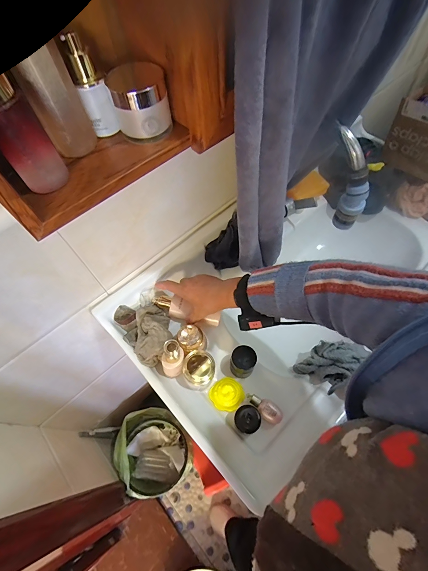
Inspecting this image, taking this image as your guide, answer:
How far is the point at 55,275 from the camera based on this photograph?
476 millimetres

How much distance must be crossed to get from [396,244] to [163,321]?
2.172 feet

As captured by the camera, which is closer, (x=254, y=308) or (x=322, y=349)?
(x=254, y=308)

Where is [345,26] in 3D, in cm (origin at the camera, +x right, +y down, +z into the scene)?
(15.2, -30.0, 33.6)

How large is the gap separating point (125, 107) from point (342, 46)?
0.27 meters

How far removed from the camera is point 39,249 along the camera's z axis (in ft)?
1.40

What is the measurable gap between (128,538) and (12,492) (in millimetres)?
773

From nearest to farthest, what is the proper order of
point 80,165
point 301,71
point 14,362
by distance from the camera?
point 80,165 → point 301,71 → point 14,362

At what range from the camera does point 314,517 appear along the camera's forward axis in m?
0.21

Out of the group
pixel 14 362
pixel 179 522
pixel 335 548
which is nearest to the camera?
pixel 335 548

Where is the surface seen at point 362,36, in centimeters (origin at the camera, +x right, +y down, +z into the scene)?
(20.8, -34.8, 40.5)

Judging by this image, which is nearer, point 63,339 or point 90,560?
point 63,339

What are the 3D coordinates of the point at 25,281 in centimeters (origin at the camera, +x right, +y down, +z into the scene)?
(-29.0, -0.6, 44.6)

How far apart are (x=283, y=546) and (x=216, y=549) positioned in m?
1.11

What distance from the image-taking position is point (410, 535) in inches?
6.07

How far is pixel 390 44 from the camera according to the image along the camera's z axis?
0.41 metres

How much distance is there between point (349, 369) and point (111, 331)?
0.47 metres

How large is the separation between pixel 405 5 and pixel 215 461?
27.92 inches

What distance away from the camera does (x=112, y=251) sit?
0.53 metres

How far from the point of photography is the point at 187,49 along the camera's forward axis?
0.26 meters

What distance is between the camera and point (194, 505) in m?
1.10

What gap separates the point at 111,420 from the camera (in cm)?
106.2

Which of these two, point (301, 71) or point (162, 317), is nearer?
point (301, 71)
